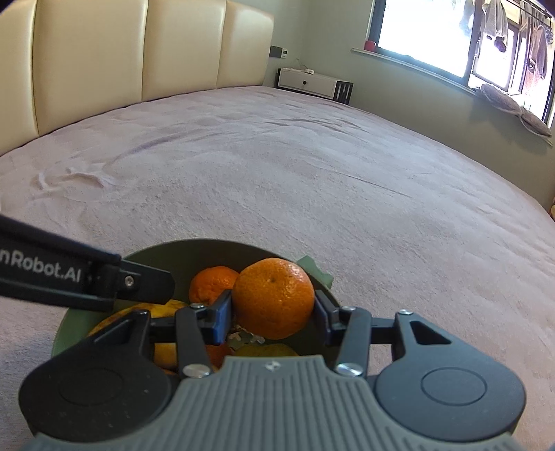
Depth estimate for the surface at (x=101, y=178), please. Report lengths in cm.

About 37.5 cm

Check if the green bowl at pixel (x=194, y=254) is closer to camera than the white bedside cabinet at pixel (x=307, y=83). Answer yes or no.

Yes

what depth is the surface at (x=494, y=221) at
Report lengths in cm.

About 48.8 cm

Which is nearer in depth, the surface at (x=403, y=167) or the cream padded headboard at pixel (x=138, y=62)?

The surface at (x=403, y=167)

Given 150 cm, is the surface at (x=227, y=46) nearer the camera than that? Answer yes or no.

Yes

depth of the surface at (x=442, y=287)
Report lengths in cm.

About 28.6 cm

